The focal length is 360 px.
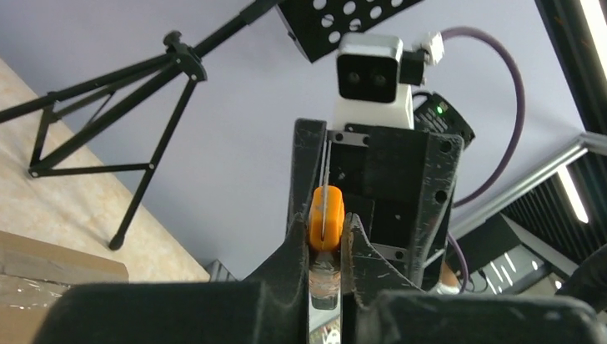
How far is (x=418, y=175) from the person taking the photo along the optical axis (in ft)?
0.79

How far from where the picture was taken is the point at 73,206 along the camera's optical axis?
58.6cm

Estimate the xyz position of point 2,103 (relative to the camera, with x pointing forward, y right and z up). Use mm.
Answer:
(594, -470, 107)

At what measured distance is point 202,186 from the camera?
0.82m

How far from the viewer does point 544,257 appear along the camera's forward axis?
3.79m

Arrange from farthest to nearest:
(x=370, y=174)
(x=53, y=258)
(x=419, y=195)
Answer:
(x=53, y=258) → (x=370, y=174) → (x=419, y=195)

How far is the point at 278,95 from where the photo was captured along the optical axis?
0.78 meters

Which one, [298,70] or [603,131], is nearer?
[298,70]

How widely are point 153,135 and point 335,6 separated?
0.46 metres

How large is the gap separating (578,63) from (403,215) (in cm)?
265.6

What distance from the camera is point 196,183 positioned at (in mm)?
820

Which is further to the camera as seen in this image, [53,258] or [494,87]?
[494,87]

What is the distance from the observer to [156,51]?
0.73 m

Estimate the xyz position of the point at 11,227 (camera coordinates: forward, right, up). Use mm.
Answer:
(471, -363, -69)

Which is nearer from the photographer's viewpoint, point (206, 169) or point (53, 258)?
point (53, 258)

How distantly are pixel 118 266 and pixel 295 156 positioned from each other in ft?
0.88

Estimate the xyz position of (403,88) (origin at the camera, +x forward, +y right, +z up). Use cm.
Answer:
(25.1, 7.1, 5.9)

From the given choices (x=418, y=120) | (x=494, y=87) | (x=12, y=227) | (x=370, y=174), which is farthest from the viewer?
(x=494, y=87)

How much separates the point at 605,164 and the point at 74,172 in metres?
3.37

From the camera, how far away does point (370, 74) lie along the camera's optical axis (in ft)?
0.80

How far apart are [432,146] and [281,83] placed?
1.910ft

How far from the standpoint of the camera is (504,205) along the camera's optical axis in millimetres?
891

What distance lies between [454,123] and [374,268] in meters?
0.25
